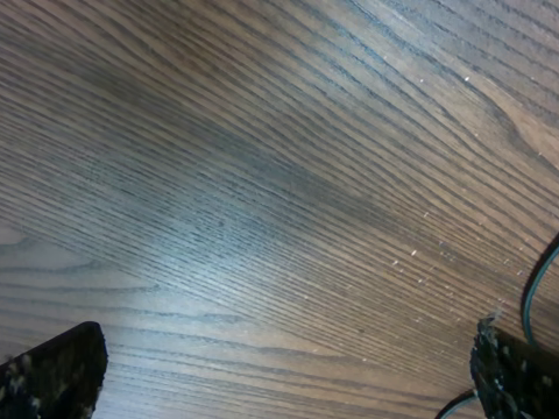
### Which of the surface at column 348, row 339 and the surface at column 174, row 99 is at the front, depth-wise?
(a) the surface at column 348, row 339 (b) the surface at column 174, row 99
(b)

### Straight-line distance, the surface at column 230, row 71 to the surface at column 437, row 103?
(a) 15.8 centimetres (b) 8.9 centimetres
(b)

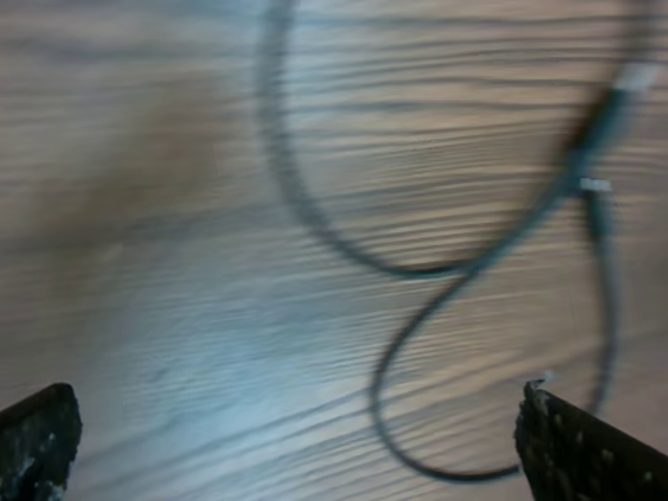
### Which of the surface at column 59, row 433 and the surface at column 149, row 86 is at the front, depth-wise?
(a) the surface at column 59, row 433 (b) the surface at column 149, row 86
(a)

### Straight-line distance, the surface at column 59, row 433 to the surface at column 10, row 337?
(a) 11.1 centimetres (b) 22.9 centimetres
(a)

